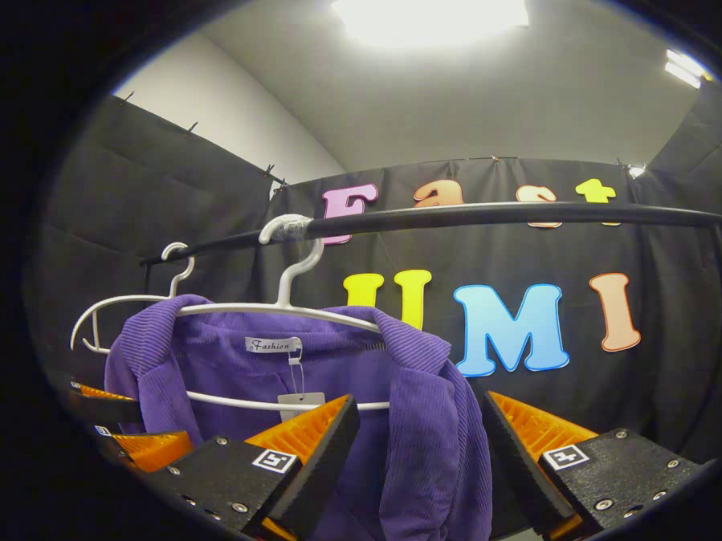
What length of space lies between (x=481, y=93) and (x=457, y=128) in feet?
1.685

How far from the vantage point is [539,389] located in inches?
20.14

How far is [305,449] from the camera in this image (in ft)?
0.280

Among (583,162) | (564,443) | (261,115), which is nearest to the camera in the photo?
(564,443)

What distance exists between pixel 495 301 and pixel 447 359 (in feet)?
1.799

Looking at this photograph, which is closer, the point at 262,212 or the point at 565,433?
the point at 565,433

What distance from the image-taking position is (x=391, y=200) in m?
1.018

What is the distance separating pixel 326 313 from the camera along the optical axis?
0.712ft

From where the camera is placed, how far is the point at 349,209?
1.075 m

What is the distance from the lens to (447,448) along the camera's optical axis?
0.541 feet

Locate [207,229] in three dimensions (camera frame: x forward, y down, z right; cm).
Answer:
(96.9, -20.5, -68.5)

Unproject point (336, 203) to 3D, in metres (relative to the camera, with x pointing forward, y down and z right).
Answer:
(1.122, -0.339, -0.121)

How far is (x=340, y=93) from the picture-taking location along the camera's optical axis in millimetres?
1693

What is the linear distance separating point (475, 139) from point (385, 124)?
902 millimetres

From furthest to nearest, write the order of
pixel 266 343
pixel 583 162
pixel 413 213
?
pixel 583 162
pixel 266 343
pixel 413 213

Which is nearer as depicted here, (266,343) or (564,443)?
(564,443)

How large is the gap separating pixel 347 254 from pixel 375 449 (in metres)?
0.828

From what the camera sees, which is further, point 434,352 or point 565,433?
point 434,352

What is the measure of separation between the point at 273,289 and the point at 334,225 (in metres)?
0.932

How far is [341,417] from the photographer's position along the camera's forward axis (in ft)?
0.393

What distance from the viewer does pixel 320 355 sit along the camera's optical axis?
23.8cm

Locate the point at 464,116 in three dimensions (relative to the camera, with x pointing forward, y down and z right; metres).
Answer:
(1.787, -1.597, 0.823)

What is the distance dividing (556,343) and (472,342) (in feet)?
0.843
